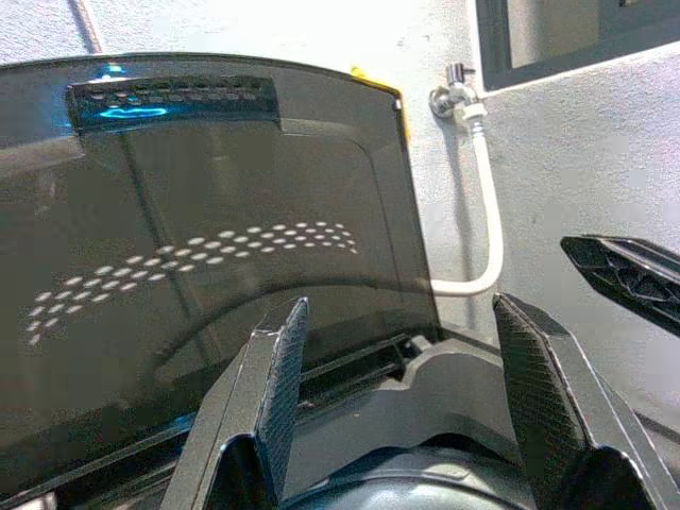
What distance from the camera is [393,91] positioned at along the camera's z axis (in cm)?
43.2

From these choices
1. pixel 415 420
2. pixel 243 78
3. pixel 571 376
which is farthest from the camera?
pixel 415 420

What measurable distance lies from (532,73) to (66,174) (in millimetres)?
576

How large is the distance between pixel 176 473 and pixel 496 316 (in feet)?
0.260

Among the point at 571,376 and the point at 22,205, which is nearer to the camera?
the point at 571,376

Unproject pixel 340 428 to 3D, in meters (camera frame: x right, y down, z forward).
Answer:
(-0.001, 0.165, 0.406)

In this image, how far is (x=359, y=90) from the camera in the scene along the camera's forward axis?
410 mm

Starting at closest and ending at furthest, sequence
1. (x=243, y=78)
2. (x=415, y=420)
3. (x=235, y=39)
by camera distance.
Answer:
(x=243, y=78) → (x=415, y=420) → (x=235, y=39)

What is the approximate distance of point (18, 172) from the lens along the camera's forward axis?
0.281 meters

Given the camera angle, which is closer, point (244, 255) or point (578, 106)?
point (244, 255)

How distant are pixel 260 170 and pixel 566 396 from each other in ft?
1.063

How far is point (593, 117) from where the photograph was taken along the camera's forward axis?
2.066 feet

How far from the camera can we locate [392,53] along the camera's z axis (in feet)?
2.143

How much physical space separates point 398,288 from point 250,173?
0.631ft

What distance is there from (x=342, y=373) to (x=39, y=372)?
0.244 metres

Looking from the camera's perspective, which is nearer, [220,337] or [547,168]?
[220,337]

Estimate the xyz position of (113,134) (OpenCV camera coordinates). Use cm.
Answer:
(-16.1, -8.4, 30.5)

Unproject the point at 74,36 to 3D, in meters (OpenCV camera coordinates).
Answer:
(-0.271, -0.221, 0.439)

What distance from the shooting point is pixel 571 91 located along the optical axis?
0.653 meters

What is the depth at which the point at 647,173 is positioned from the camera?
0.580 metres

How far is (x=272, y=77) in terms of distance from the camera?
358mm

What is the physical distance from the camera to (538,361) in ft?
0.274

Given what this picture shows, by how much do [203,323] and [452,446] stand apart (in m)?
0.282
